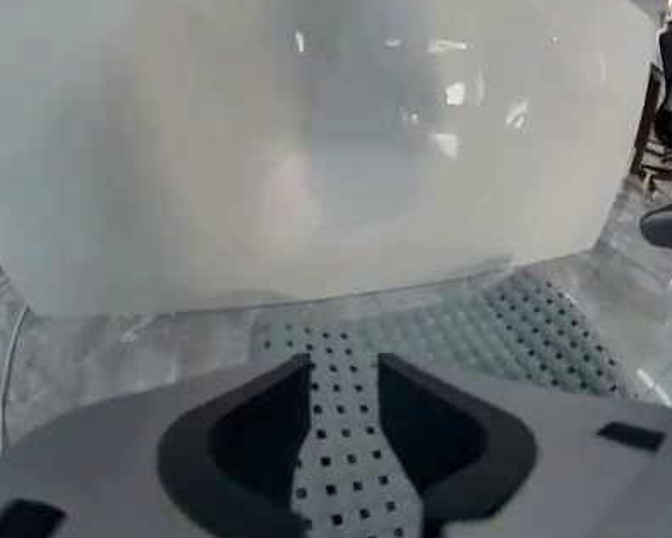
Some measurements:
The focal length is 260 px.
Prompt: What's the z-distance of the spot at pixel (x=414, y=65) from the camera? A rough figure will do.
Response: 0.24 meters

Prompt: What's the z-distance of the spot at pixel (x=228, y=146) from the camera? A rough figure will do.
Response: 0.27 meters

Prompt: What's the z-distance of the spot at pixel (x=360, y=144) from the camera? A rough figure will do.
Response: 0.29 meters

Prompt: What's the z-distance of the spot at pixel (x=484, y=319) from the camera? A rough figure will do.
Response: 0.37 meters

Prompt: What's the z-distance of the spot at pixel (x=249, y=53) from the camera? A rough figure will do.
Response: 0.21 meters

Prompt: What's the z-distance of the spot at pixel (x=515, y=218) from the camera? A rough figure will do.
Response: 0.39 meters

